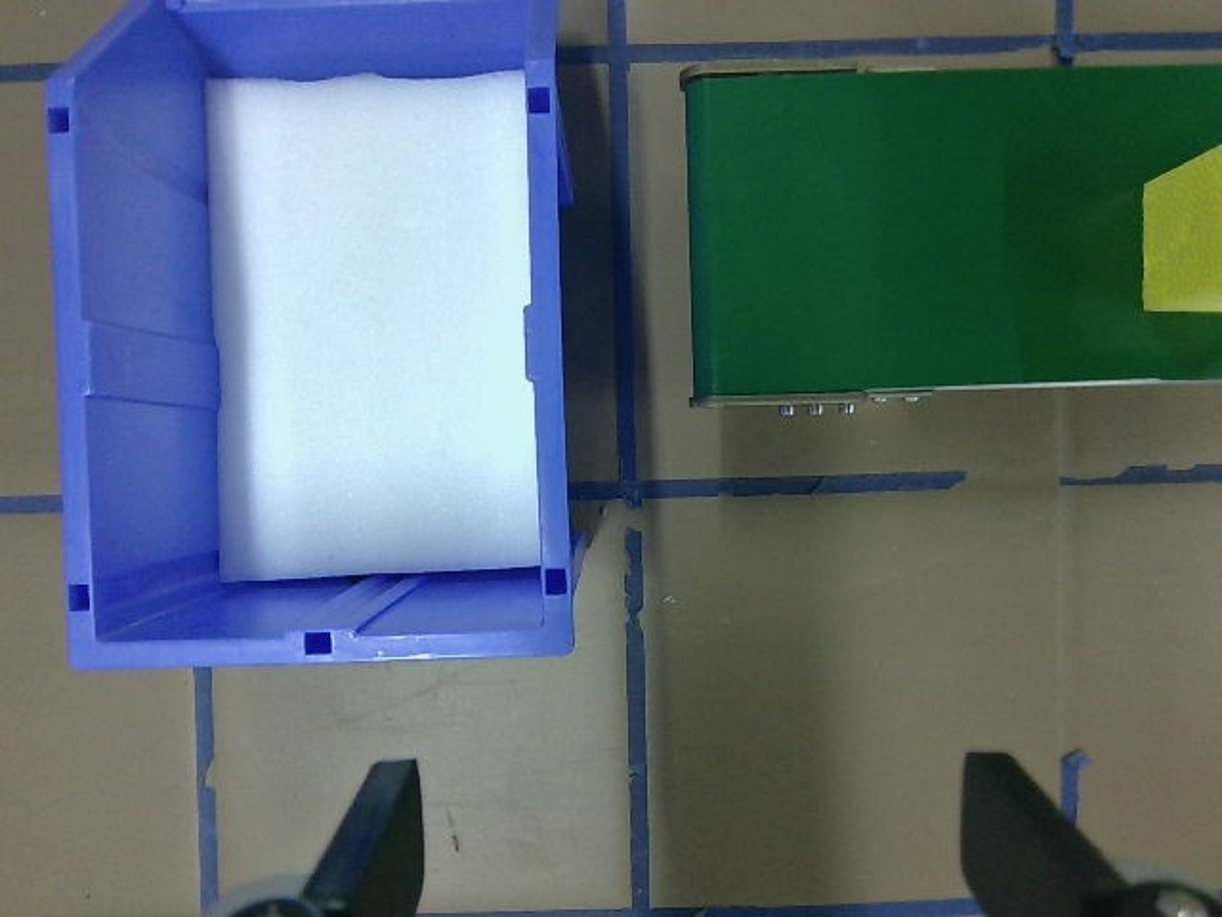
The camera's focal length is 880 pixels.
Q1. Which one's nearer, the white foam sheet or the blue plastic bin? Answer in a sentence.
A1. It looks like the blue plastic bin is nearer.

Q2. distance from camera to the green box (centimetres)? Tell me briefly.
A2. 41 centimetres, roughly.

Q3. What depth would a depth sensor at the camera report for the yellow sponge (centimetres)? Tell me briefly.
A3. 39 centimetres from the camera.

